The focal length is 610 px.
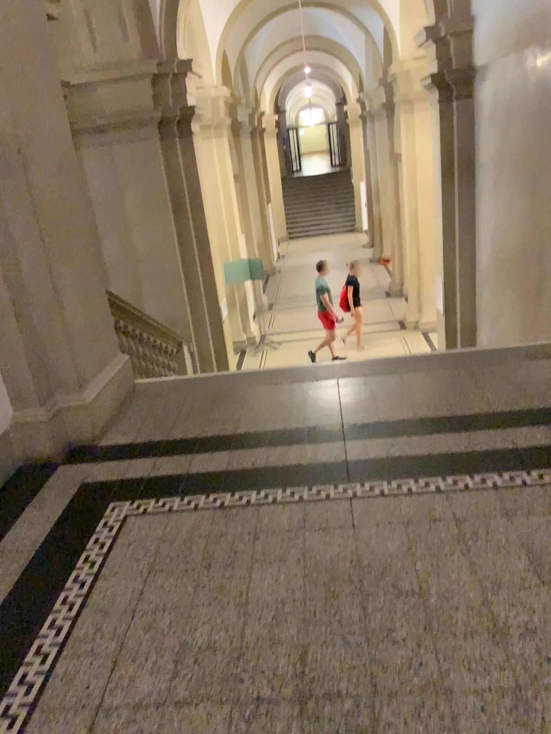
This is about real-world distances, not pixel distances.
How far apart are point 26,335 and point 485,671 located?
2637 millimetres

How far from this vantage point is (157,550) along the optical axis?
2488mm

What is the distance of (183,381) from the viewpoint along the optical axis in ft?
14.1

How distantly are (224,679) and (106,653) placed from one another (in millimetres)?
420

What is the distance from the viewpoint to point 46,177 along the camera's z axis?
3328 millimetres

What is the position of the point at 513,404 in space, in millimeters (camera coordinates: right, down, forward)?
(1304, 247, 3330)

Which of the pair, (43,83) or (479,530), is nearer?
(479,530)

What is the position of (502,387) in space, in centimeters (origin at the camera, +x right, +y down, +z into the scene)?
(133, 16, 356)

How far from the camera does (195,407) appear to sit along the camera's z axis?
3.86 metres

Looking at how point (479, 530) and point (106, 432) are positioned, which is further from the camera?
point (106, 432)

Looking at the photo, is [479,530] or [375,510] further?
[375,510]

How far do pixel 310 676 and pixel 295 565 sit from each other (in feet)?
1.69

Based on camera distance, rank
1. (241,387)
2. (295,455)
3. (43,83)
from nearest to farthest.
(295,455), (43,83), (241,387)

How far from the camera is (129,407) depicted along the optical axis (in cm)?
394

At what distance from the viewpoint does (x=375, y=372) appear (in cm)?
400

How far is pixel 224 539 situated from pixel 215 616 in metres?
0.45

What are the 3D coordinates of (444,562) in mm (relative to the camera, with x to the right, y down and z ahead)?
(616, 734, 2209)

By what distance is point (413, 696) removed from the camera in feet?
5.57

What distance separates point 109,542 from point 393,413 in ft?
5.53

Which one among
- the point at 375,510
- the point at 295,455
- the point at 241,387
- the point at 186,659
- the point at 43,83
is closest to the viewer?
the point at 186,659

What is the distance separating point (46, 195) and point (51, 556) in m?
1.91

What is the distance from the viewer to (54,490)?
3.05 m

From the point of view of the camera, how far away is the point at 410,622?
1.96 metres
